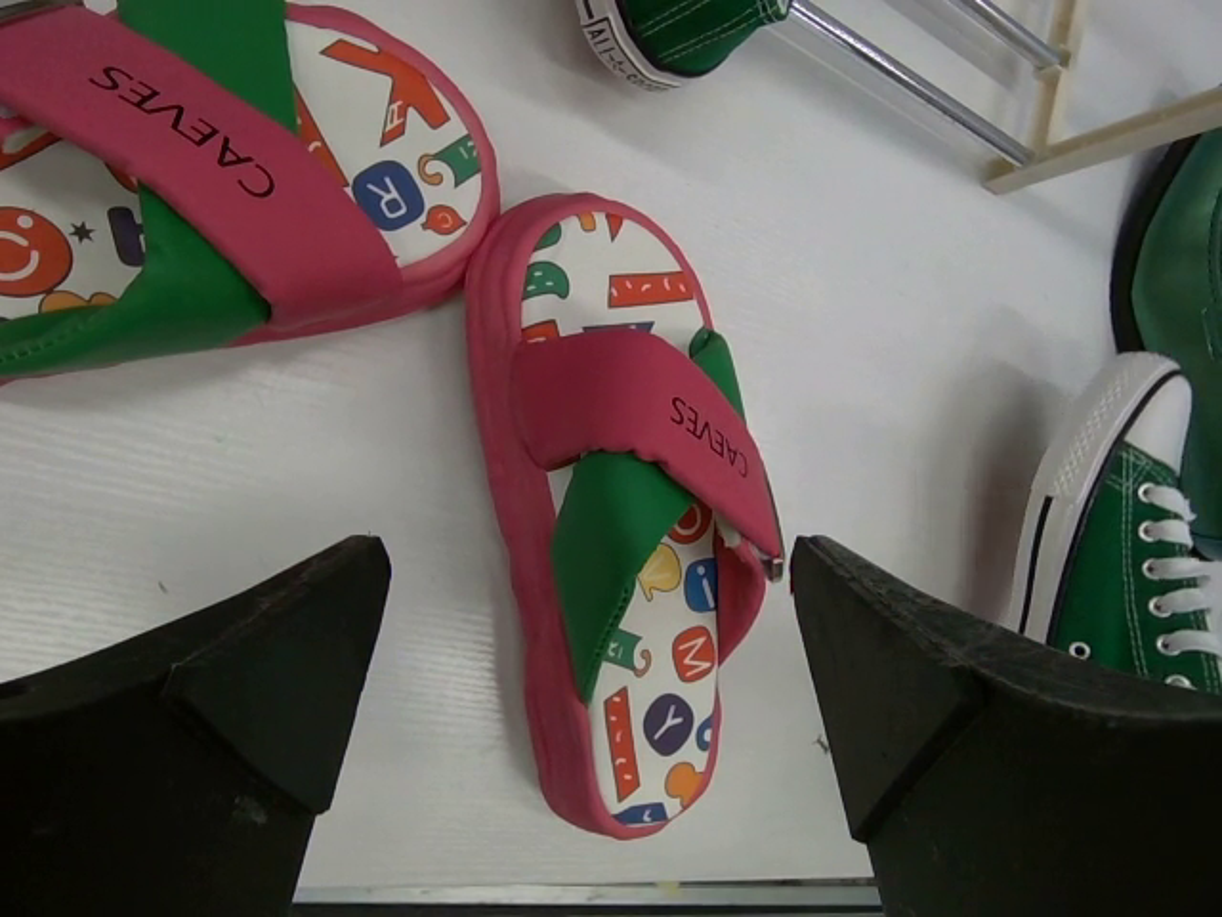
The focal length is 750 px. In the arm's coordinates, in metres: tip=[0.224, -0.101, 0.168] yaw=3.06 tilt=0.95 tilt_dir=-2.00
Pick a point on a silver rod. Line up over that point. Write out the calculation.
Silver rod: at (986, 128)
Going straight down, the gripper lands at: (426, 505)
Gap right in the image ≈ 0.275 m
Gap up in the image ≈ 0.185 m
Image right, in the arm's axes = (cos(yaw), sin(yaw)) = (cos(3.06), sin(3.06)) = (-0.997, 0.082)
Image up, in the arm's axes = (-sin(yaw), cos(yaw)) = (-0.082, -0.997)
Move = gap right × image right + gap up × image up = 0.275 × (-0.997, 0.082) + 0.185 × (-0.082, -0.997) = (-0.289, -0.162) m
Goal = tip + move = (0.224, -0.101) + (-0.289, -0.162) = (-0.065, -0.263) m
Length of the move = √((-0.289)² + (-0.162)²) = 0.331 m
Lined up before the move (within 0.02 m)? 0.331 ≥ 0.02, so no
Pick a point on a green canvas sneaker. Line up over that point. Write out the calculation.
Green canvas sneaker: at (1110, 574)
Going straight down, the gripper lands at: (426, 505)
Gap right in the image ≈ 0.303 m
Gap up in the image ≈ -0.038 m
Image right, in the arm's axes = (cos(yaw), sin(yaw)) = (cos(3.06), sin(3.06)) = (-0.997, 0.082)
Image up, in the arm's axes = (-sin(yaw), cos(yaw)) = (-0.082, -0.997)
Move = gap right × image right + gap up × image up = 0.303 × (-0.997, 0.082) + (-0.038) × (-0.082, -0.997) = (-0.299, 0.063) m
Goal = tip + move = (0.224, -0.101) + (-0.299, 0.063) = (-0.075, -0.038) m
Length of the move = √((-0.299)² + 0.063²) = 0.306 m
Lined up before the move (within 0.02 m)? 0.306 ≥ 0.02, so no
